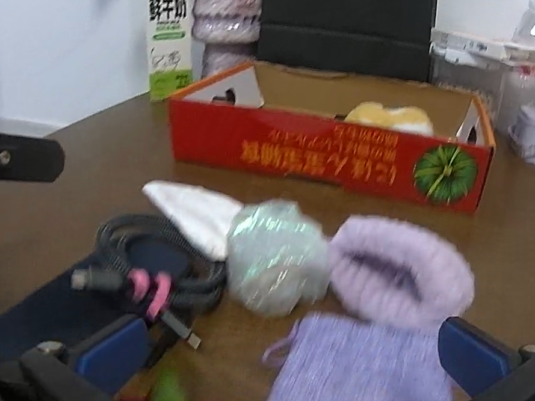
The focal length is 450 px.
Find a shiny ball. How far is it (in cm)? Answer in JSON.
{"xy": [278, 262], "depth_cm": 24.9}
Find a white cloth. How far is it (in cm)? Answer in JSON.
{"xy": [197, 211], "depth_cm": 32.8}
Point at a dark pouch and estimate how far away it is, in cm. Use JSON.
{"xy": [53, 310], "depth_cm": 23.0}
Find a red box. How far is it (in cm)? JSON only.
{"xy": [330, 157], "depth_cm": 41.9}
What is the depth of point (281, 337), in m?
0.258
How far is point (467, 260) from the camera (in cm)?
34.1
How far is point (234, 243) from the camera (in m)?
0.263
